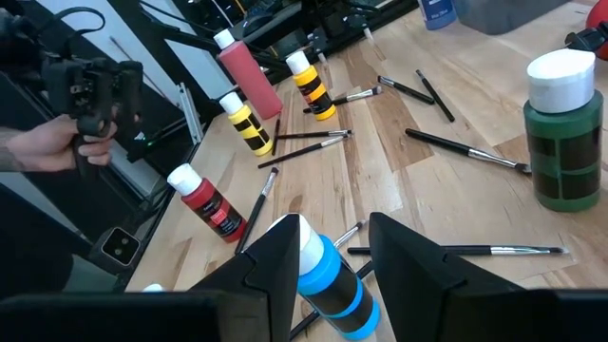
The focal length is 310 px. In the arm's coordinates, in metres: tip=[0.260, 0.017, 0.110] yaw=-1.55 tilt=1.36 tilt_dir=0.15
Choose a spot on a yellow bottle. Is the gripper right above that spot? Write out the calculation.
Yellow bottle: at (307, 79)
Going straight down, the gripper lands: below the image
Gap right in the image ≈ -0.045 m
Gap up in the image ≈ 0.346 m
Image right, in the arm's axes = (cos(yaw), sin(yaw)) = (cos(-1.55), sin(-1.55)) = (0.021, -1.000)
Image up, in the arm's axes = (-sin(yaw), cos(yaw)) = (1.000, 0.021)
Move = gap right · image right + gap up · image up = -0.045 · (0.021, -1.000) + 0.346 · (1.000, 0.021) = (0.345, 0.052) m
New position = tip + move = (0.260, 0.017) + (0.345, 0.052) = (0.605, 0.069) m
Length of the move = √(0.345² + 0.052²) = 0.349 m
Lined up (within 0.02 m)? 0.349 ≥ 0.02, so no
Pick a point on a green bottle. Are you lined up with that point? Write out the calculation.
Green bottle: at (562, 108)
Going straight down, the gripper lands: below the image
Gap right in the image ≈ 0.111 m
Gap up in the image ≈ 0.070 m
Image right, in the arm's axes = (cos(yaw), sin(yaw)) = (cos(-1.55), sin(-1.55)) = (0.021, -1.000)
Image up, in the arm's axes = (-sin(yaw), cos(yaw)) = (1.000, 0.021)
Move = gap right · image right + gap up · image up = 0.111 · (0.021, -1.000) + 0.070 · (1.000, 0.021) = (0.072, -0.110) m
New position = tip + move = (0.260, 0.017) + (0.072, -0.110) = (0.332, -0.093) m
Length of the move = √(0.072² + (-0.110)²) = 0.131 m
Lined up (within 0.02 m)? 0.131 ≥ 0.02, so no
